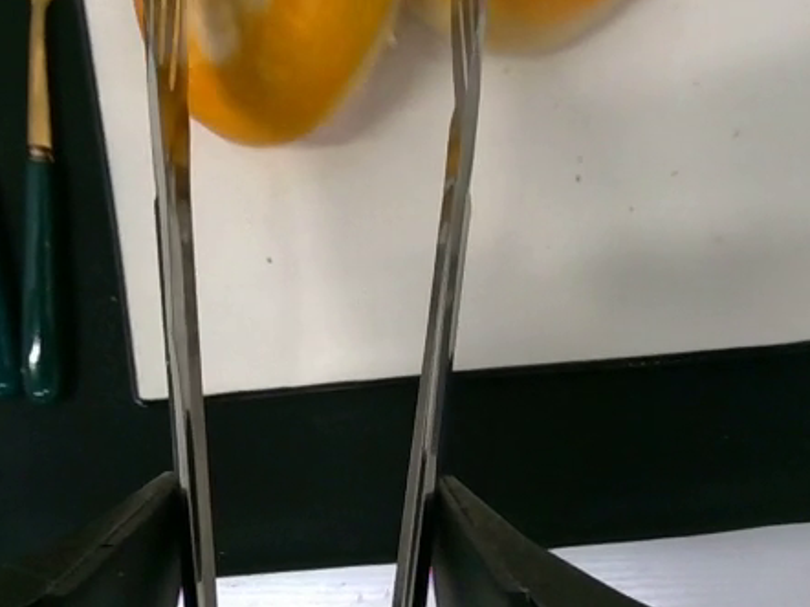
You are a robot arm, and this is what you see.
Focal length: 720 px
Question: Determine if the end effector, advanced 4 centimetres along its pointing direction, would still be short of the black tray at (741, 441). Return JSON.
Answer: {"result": true}

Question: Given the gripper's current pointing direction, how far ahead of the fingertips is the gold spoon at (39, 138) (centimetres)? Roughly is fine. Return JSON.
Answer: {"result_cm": 14}

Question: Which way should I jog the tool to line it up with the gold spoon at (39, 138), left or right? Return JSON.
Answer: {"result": "left"}

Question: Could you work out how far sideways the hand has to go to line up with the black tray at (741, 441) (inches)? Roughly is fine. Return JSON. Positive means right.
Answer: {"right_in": 5}

